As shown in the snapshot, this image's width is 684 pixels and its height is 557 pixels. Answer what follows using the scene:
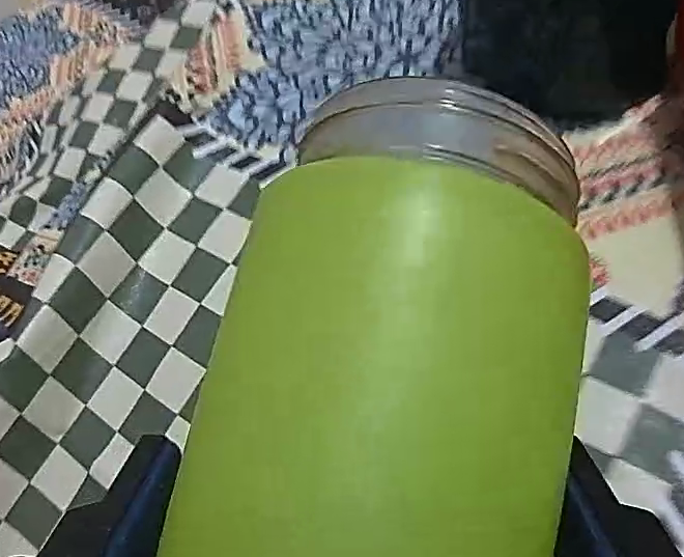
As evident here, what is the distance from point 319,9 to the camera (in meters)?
0.232

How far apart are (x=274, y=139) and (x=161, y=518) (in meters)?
0.142

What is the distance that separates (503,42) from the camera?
0.558 feet

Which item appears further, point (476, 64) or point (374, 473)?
point (476, 64)

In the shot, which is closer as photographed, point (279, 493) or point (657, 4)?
point (279, 493)

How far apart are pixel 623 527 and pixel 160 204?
6.51 inches

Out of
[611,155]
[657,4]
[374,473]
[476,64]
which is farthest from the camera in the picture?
[476,64]

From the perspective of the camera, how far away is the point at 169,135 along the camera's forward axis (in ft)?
0.671

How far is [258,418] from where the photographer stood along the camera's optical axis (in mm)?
79

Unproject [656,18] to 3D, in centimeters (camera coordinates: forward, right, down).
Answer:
(14.8, 8.4, -7.1)

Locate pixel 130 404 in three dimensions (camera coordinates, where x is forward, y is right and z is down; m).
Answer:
(0.173, -0.060, 0.035)

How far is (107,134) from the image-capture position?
27.4 cm

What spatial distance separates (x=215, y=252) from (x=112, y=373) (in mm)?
48

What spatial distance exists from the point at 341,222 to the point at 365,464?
1.28 inches

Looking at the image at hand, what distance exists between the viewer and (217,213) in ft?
0.645

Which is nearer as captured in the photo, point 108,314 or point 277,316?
point 277,316

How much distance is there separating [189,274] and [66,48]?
313 mm

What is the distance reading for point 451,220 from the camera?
3.30 inches

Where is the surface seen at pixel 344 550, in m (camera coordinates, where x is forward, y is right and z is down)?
(0.069, 0.000, 0.031)

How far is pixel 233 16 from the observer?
230mm

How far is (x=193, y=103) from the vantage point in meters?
0.211

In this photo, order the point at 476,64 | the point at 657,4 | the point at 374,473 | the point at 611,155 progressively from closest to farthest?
the point at 374,473, the point at 657,4, the point at 611,155, the point at 476,64
